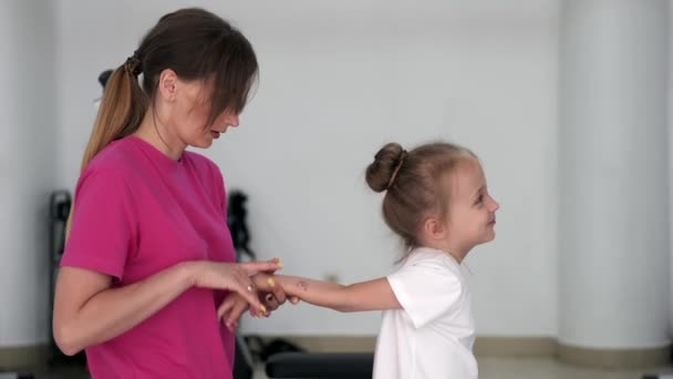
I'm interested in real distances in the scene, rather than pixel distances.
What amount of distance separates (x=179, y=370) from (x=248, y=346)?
4.88 m

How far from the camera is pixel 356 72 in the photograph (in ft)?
21.5

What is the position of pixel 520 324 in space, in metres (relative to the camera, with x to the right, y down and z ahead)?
(1.28, 0.93, 6.55)

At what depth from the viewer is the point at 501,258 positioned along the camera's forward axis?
6.52 m

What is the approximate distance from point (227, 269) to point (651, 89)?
507 cm

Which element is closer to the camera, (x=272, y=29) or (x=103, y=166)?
(x=103, y=166)

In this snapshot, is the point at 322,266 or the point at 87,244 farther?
the point at 322,266

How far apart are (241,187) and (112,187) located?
5.03 meters

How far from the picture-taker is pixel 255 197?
6.59 m

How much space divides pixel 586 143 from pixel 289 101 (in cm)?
202

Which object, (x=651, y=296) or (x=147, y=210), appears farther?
(x=651, y=296)

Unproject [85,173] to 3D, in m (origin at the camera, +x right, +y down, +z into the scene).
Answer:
(-0.42, -0.03, 1.57)

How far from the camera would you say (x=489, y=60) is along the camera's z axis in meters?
6.49

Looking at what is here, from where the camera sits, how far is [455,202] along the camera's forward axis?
84.2 inches

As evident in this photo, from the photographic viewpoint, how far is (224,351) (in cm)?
174

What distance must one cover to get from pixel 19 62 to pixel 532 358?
3.90 meters

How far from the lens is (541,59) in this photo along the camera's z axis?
650 centimetres

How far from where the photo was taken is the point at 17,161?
6047mm

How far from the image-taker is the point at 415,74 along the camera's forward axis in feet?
21.4

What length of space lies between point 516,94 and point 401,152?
14.7 ft

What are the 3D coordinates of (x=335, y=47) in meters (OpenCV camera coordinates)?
(0.00, -0.99, 6.57)
